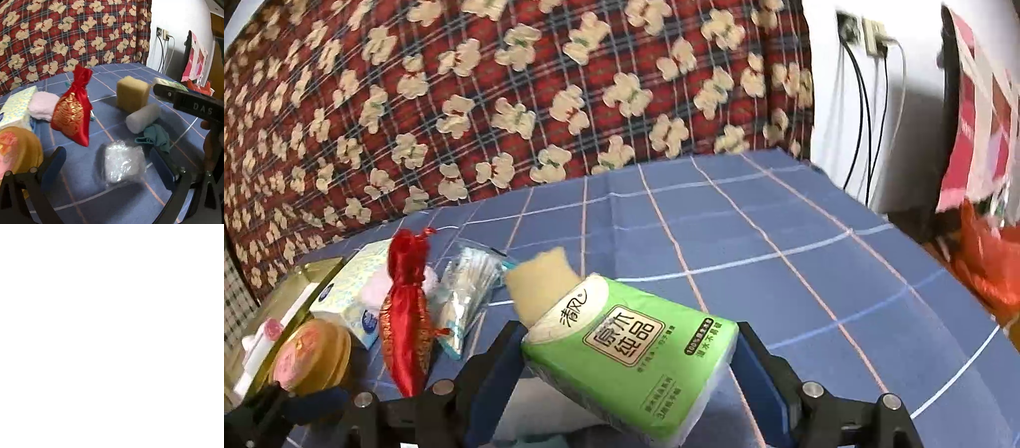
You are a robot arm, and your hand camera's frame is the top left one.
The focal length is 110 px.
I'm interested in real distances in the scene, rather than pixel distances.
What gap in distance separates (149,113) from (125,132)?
0.178 feet

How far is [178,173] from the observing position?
2.36 inches

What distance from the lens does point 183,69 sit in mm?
650

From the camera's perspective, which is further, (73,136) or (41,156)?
(73,136)

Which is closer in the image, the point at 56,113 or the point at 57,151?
the point at 57,151

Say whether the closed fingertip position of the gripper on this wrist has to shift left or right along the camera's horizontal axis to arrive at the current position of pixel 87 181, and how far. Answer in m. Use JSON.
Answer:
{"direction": "left", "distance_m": 0.024}

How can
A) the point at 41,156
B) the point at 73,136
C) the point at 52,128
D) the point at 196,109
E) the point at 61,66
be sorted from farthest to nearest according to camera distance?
the point at 61,66 > the point at 52,128 > the point at 73,136 > the point at 41,156 > the point at 196,109

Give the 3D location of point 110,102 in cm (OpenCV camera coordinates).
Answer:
(-0.3, -2.3, 24.6)

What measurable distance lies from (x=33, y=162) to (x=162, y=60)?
2.916 feet

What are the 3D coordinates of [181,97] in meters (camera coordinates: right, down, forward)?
(0.067, -0.015, 0.084)

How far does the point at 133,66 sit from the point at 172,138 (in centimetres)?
46.5

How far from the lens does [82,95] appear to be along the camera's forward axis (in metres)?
0.145

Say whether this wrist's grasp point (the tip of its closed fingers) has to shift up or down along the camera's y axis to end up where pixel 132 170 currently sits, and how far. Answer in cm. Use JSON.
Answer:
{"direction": "down", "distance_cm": 3.0}

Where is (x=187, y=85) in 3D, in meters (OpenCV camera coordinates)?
(0.699, -0.257, 0.771)

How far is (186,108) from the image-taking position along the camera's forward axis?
0.274ft

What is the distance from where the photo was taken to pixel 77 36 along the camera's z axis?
0.356m

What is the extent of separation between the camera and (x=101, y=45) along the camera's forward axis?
438mm

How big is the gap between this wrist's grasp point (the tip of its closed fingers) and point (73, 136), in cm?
5.4

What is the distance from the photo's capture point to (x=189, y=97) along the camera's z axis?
78mm

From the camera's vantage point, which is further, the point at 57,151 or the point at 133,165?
the point at 133,165

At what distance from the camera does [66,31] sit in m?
0.313

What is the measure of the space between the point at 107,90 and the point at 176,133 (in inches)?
8.24

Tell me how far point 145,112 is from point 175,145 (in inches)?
3.21

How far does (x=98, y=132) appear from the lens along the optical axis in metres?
0.176

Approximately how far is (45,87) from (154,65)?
75.3cm

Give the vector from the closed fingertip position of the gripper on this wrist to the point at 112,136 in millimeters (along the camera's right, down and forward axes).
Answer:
(6, -2, 42)

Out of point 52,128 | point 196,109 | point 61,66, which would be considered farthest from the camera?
point 61,66
